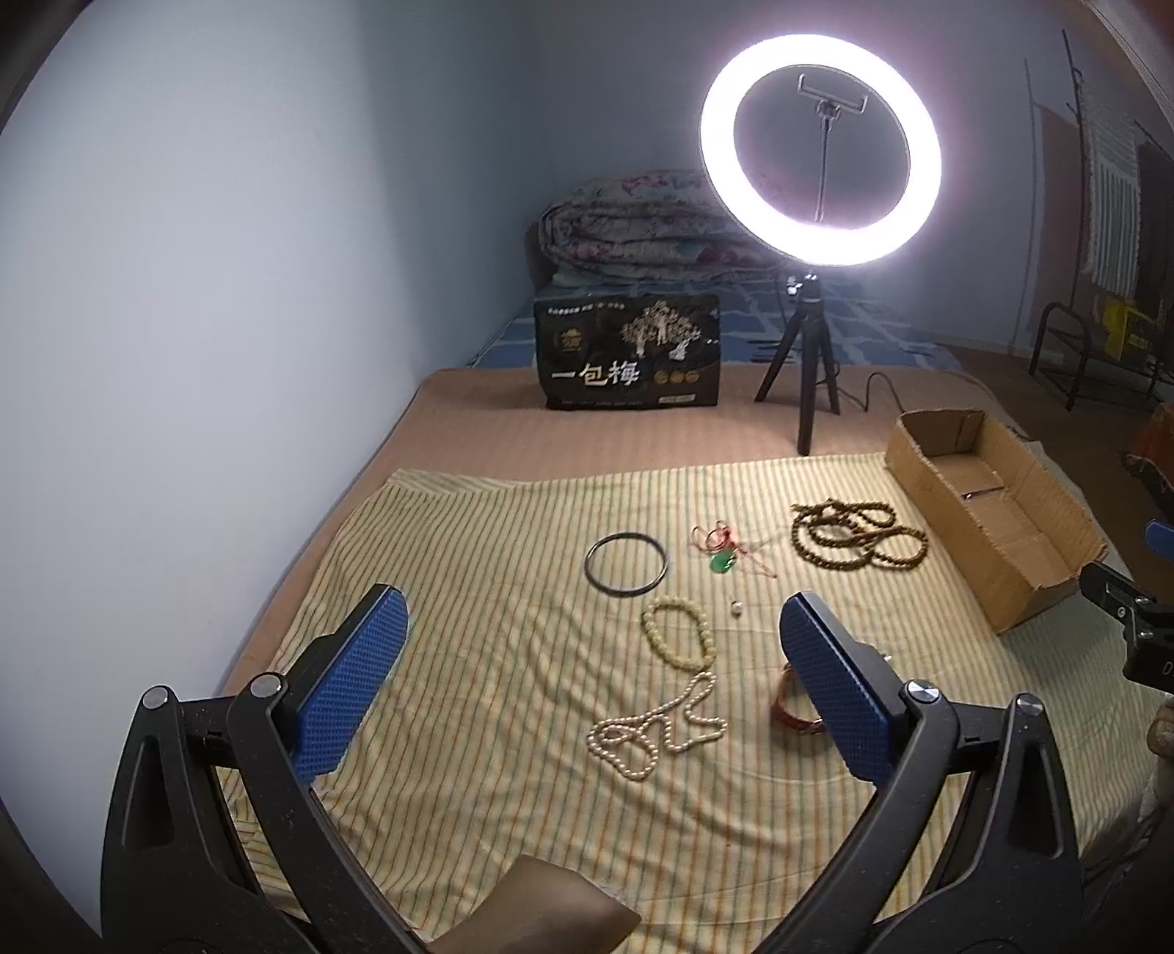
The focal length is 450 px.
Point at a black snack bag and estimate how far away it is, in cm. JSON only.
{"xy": [650, 349], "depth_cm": 55.1}
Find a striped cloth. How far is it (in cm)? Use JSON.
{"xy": [467, 770], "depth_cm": 23.8}
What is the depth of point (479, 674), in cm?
29.9
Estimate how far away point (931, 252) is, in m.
1.324
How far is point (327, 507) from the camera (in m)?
0.476
